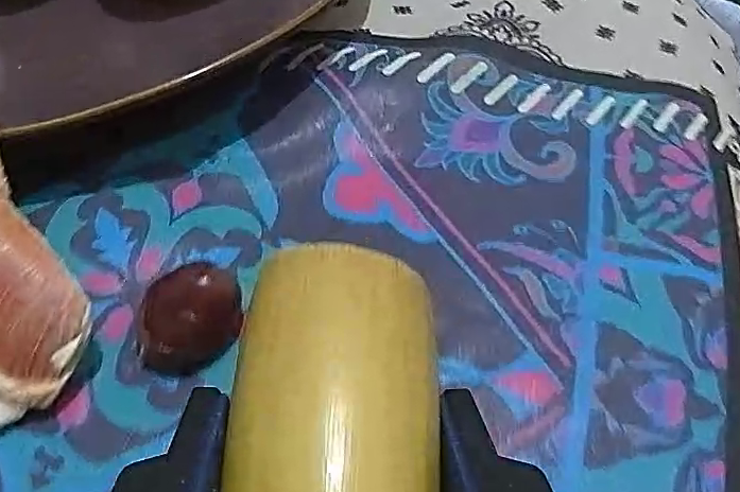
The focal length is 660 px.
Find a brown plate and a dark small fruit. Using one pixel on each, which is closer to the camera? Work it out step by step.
Brown plate: pixel (87, 44), depth ≈ 20.6 cm
Dark small fruit: pixel (193, 311), depth ≈ 13.4 cm
Compare the depths: 13.4 < 20.6
Closer to the camera: dark small fruit
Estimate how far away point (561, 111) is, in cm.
17.5
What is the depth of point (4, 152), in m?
0.18
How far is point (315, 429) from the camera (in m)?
0.09
